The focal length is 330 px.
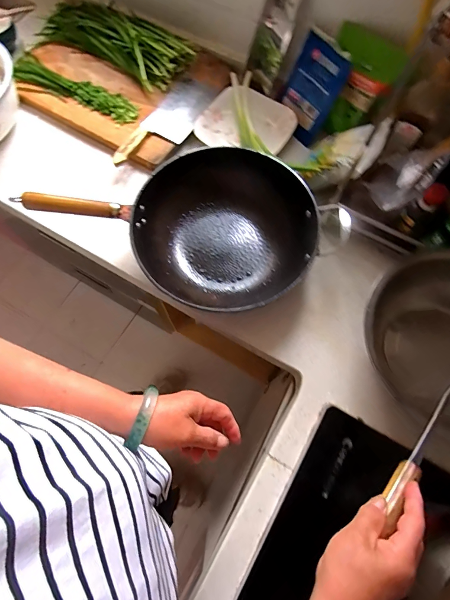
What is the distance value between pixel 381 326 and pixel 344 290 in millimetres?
93

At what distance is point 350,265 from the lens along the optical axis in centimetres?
66.6

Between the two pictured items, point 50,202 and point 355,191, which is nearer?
point 50,202

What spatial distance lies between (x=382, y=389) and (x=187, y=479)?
0.956 metres

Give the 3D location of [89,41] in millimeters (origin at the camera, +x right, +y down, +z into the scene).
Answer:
(-330, -629, 814)

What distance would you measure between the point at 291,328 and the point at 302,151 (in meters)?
0.388

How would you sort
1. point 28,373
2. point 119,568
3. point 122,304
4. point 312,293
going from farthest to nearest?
point 122,304
point 312,293
point 28,373
point 119,568

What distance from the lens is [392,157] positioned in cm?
61.2

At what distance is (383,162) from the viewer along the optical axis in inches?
24.33

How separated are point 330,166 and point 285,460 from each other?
52.9cm

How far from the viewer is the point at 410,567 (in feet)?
0.914

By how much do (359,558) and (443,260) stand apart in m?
0.429

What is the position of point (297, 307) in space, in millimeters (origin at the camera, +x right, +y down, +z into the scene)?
(136, 14, 629)

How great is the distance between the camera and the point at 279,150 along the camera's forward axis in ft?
2.392

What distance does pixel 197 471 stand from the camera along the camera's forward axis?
4.147 feet

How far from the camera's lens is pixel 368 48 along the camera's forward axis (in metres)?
0.659

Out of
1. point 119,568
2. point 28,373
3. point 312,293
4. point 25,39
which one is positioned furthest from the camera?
point 25,39

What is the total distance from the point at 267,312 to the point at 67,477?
0.470m

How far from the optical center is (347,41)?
0.665m

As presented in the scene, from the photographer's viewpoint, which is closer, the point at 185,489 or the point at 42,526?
the point at 42,526

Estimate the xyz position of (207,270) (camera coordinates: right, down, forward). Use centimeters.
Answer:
(-3.4, -5.7, 65.2)

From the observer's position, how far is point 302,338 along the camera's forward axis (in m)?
0.611

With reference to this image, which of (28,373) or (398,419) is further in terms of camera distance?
(398,419)
